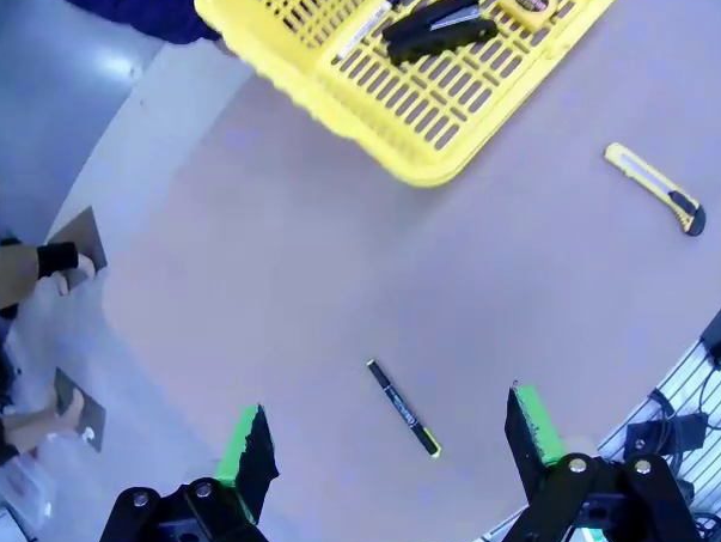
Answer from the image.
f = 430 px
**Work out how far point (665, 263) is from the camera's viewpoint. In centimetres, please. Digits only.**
39.3

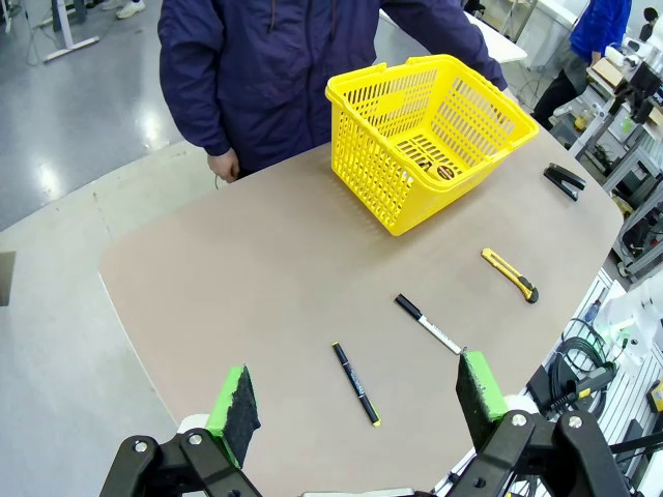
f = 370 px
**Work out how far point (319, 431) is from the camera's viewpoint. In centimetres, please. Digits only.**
47.9

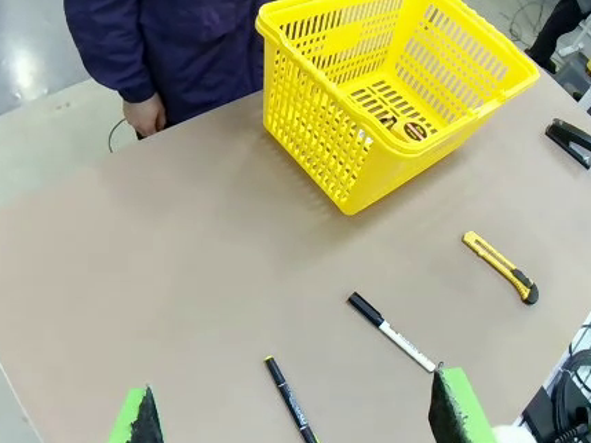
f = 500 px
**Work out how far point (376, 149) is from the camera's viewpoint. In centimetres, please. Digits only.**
51.5

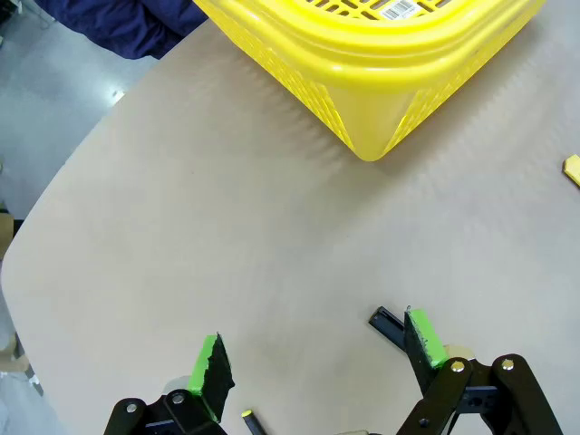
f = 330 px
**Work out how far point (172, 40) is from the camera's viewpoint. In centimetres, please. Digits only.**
41.5

